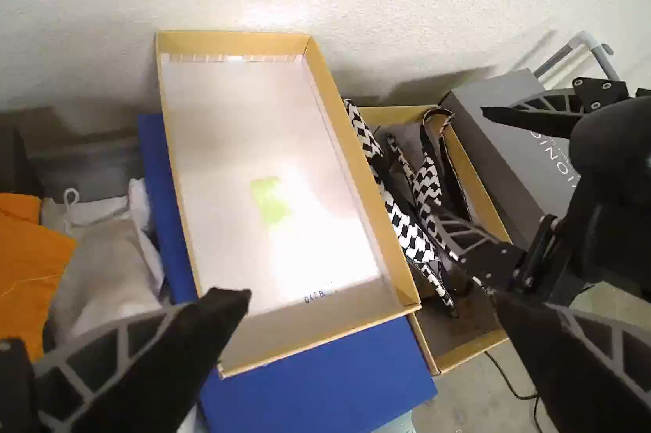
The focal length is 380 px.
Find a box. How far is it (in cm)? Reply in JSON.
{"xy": [279, 201], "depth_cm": 31.2}
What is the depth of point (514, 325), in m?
0.10
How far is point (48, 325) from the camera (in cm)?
23.5
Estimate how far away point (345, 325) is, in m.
0.27
